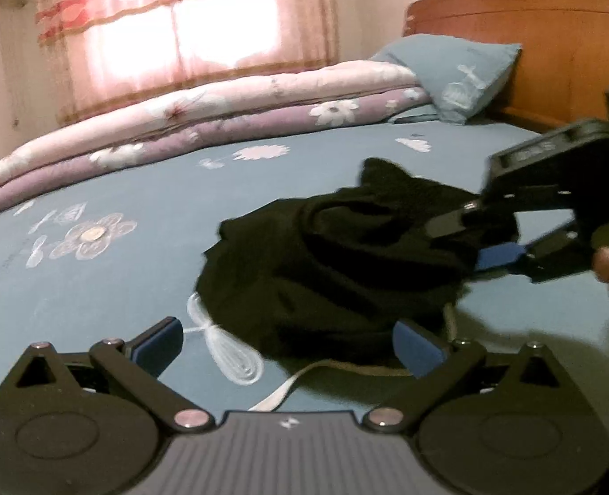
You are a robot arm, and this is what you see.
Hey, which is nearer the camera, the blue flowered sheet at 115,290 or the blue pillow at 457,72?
The blue flowered sheet.
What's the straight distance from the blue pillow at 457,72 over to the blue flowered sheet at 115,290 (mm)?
1158 mm.
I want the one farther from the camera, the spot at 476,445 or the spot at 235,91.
The spot at 235,91.
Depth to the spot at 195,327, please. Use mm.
304 mm.
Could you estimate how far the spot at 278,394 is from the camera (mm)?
234 mm.
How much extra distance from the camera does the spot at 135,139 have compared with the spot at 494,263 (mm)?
701 mm.
